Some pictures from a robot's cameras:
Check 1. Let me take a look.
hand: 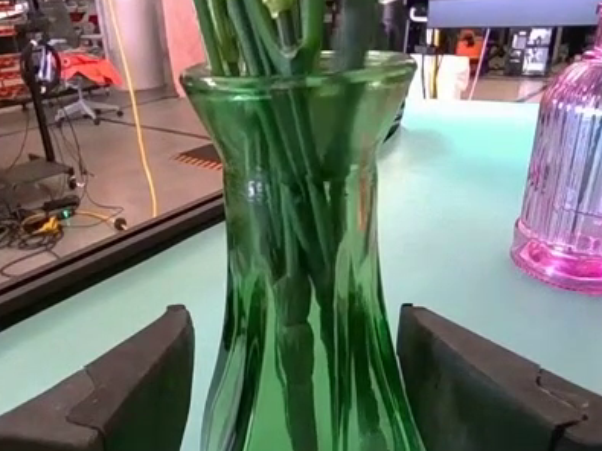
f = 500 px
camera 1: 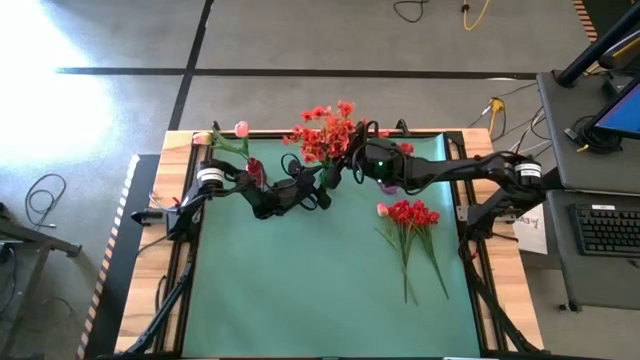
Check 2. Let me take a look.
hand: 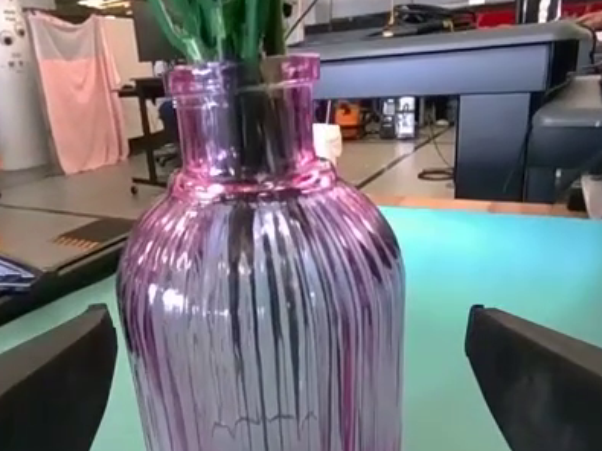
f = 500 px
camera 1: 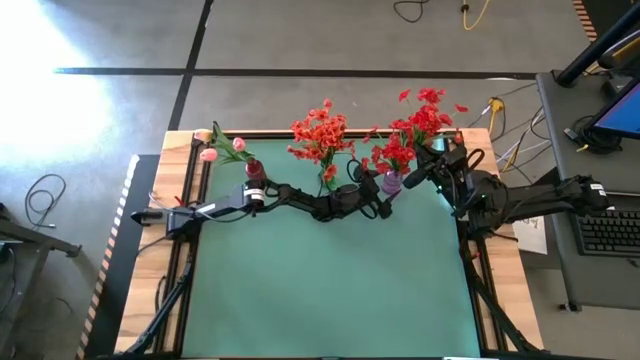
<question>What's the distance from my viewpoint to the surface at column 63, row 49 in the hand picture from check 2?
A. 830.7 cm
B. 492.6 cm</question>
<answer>B</answer>
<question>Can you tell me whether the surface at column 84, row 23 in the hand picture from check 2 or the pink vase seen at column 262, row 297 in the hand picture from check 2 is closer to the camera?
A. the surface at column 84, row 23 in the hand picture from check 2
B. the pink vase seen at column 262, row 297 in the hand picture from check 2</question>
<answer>B</answer>
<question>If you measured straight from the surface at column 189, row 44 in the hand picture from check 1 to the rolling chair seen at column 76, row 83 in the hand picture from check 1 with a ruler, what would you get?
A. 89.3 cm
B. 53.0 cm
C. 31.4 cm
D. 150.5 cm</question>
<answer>D</answer>
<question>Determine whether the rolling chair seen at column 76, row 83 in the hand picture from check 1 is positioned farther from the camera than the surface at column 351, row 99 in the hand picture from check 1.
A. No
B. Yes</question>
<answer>B</answer>
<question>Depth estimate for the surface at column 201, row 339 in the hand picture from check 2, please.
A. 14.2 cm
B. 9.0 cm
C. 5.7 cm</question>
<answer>B</answer>
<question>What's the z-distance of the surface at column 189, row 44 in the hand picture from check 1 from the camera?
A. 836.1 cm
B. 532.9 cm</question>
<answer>B</answer>
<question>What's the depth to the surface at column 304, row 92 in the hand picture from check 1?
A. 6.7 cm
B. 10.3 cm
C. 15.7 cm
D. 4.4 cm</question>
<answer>A</answer>
